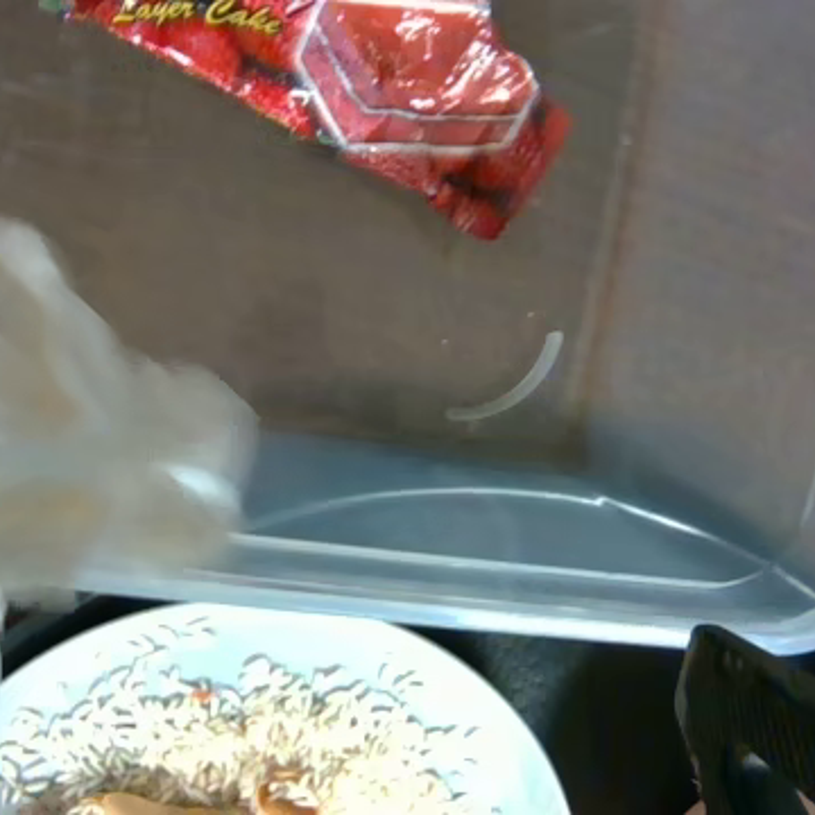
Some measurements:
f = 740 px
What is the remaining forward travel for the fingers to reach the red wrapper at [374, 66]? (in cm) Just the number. 11.9
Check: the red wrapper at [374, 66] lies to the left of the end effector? No
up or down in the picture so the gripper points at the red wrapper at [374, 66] up
